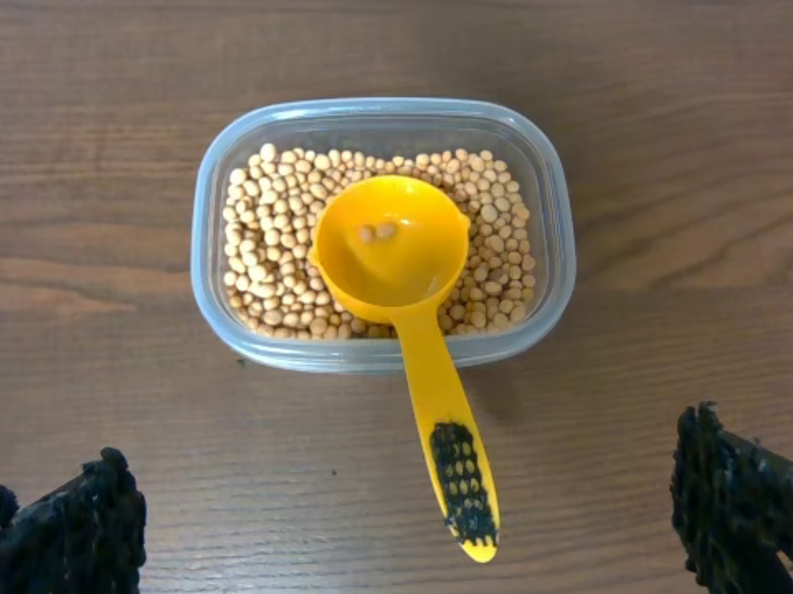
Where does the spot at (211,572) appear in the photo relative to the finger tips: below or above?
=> Below.
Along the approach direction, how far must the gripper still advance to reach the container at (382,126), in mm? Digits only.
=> 186
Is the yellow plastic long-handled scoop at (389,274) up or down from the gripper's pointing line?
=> down
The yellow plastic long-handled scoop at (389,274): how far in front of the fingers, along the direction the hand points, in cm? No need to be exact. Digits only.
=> 16
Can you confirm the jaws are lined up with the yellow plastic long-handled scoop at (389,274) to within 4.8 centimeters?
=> Yep.
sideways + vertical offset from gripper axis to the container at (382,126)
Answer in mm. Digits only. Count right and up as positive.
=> (-3, 39)
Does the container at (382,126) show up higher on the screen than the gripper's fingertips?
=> Yep.
